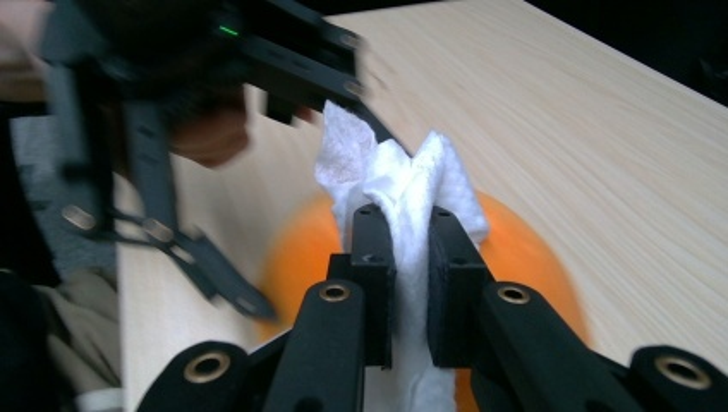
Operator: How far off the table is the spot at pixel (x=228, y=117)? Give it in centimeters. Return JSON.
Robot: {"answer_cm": 10.2}
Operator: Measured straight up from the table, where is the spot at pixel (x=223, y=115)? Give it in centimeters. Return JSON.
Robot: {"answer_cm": 10.4}
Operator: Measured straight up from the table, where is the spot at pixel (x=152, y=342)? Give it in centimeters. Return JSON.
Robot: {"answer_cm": 0.0}
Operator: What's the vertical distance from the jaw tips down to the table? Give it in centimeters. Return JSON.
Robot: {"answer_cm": 12.4}
